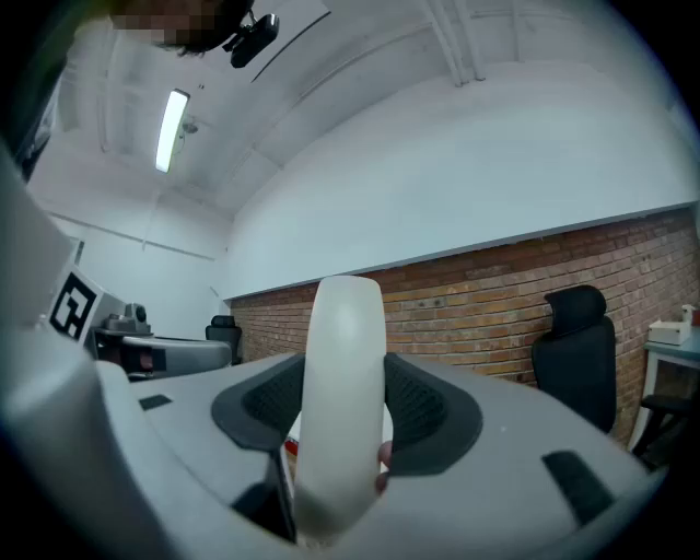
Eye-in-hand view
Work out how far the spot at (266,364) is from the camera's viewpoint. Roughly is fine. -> 7 cm.
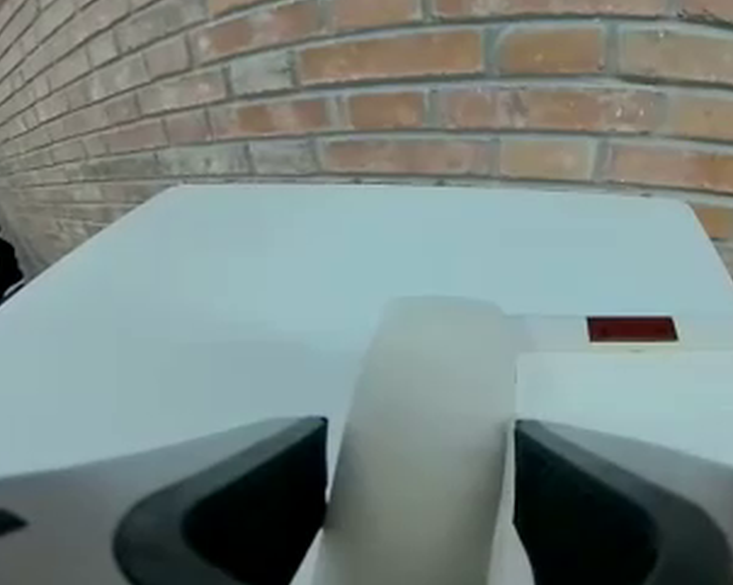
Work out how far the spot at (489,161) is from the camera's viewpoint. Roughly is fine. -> 38 cm.
